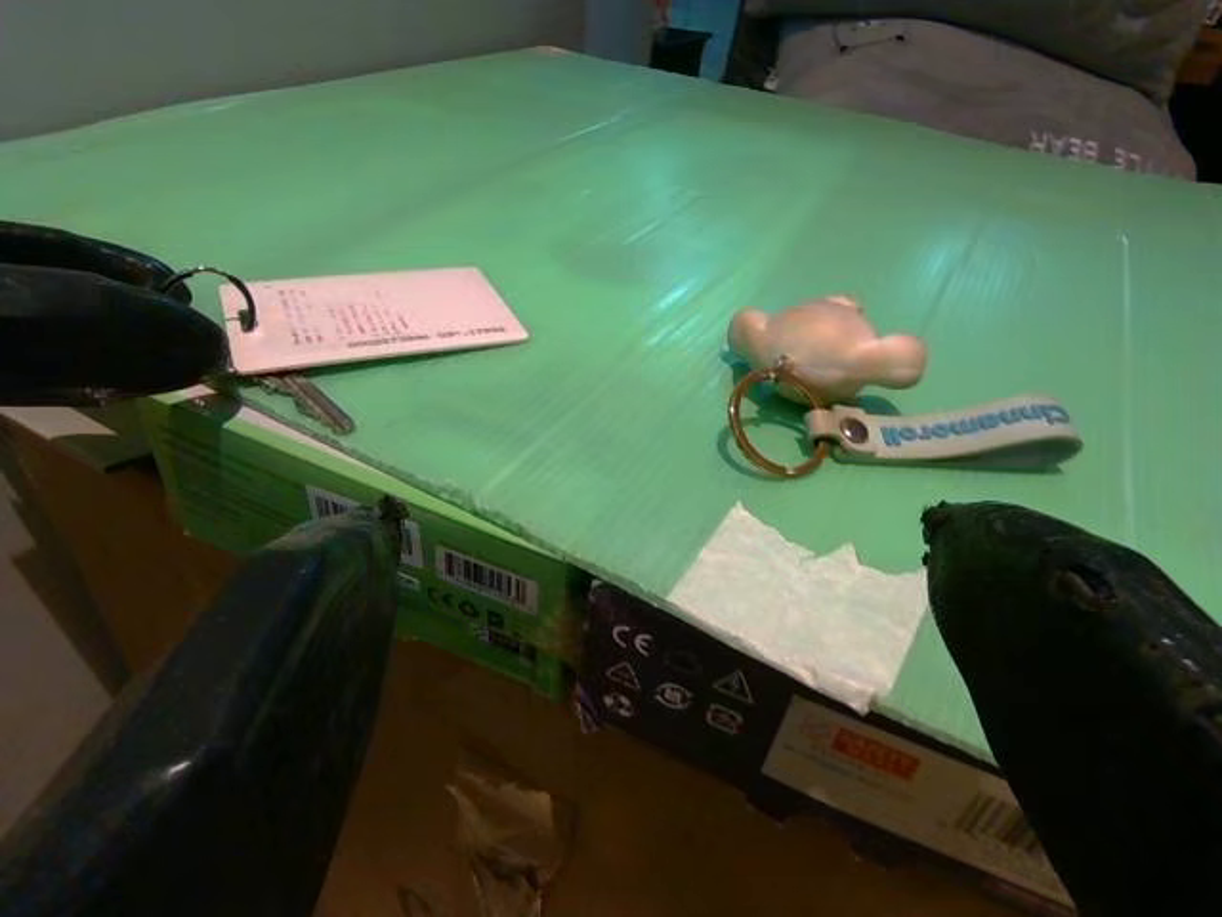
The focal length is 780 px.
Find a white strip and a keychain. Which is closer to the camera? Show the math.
White strip: pixel (829, 619), depth ~ 16.6 cm
Keychain: pixel (816, 348), depth ~ 20.9 cm
Comparison: 16.6 < 20.9
Closer: white strip
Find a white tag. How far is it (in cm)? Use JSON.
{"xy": [358, 316], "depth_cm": 24.0}
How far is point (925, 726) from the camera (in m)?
0.149
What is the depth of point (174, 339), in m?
0.189
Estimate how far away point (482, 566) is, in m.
0.188
